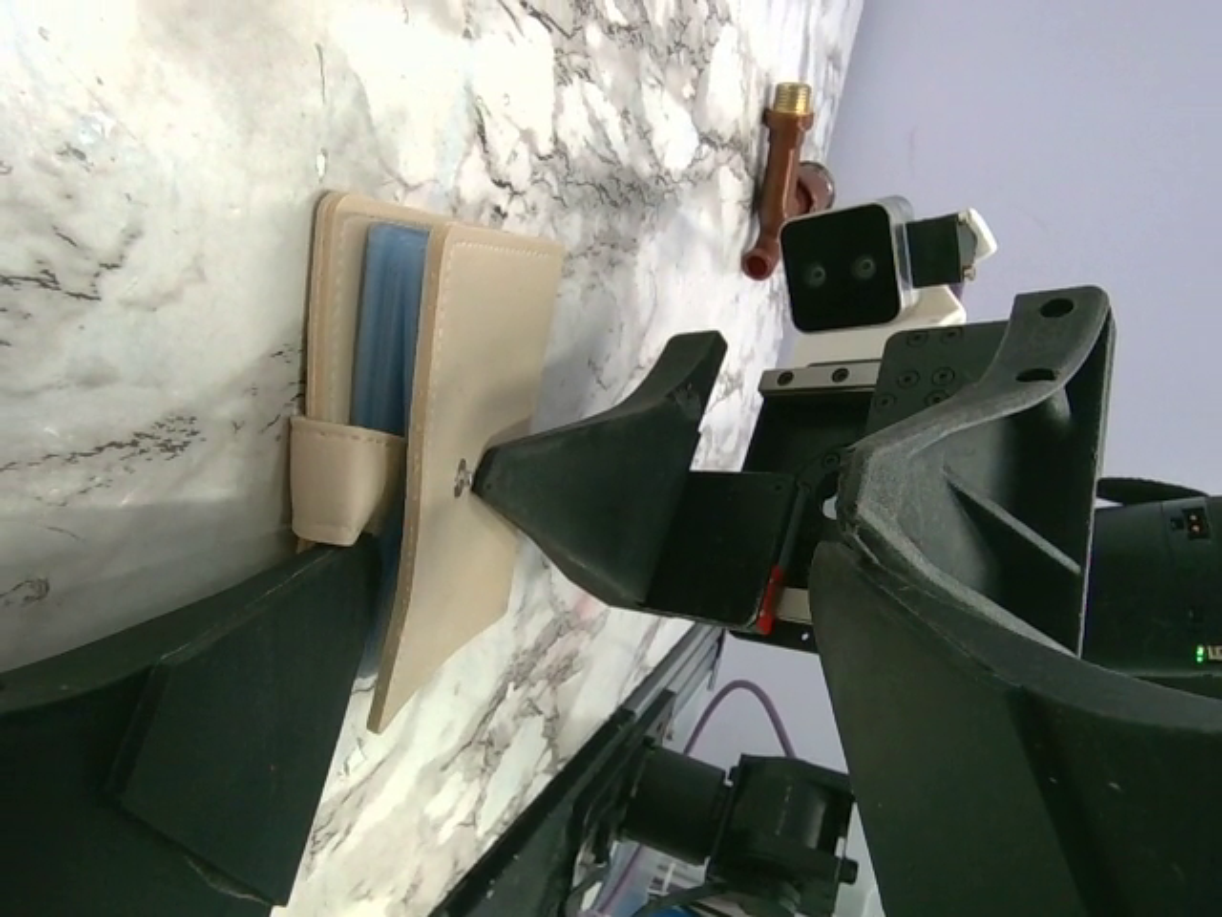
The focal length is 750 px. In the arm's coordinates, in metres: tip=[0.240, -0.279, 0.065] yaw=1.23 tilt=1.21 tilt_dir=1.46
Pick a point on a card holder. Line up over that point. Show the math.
Card holder: at (489, 281)
Where the gripper would land: (438, 521)
Error right in the image ≈ 0.030 m
Error up in the image ≈ 0.042 m
Image right, in the arm's axes = (cos(yaw), sin(yaw)) = (cos(1.23), sin(1.23)) = (0.334, 0.942)
Image up, in the arm's axes = (-sin(yaw), cos(yaw)) = (-0.942, 0.334)
Move = error right * image right + error up * image up = 0.030 * (0.334, 0.942) + 0.042 * (-0.942, 0.334) = (-0.030, 0.042) m
Goal = tip + move = (0.240, -0.279) + (-0.030, 0.042) = (0.210, -0.237) m
Distance to move = sqrt((-0.030)^2 + 0.042^2) = 0.052 m
Lined up already (within 0.02 m)? 0.052 >= 0.02, so no
